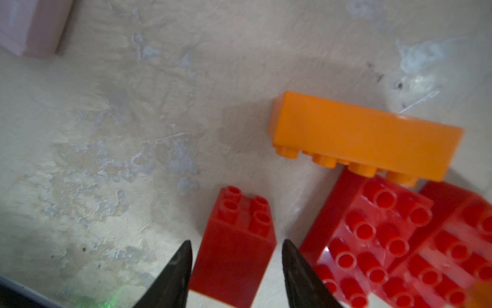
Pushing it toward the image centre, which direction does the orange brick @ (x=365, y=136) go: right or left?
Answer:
left
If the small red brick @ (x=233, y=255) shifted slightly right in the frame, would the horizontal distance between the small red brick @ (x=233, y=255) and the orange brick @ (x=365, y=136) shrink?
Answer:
yes
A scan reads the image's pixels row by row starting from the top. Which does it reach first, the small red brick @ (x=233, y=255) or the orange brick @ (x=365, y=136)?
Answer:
the orange brick
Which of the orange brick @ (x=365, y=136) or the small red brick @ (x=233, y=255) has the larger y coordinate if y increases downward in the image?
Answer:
the small red brick
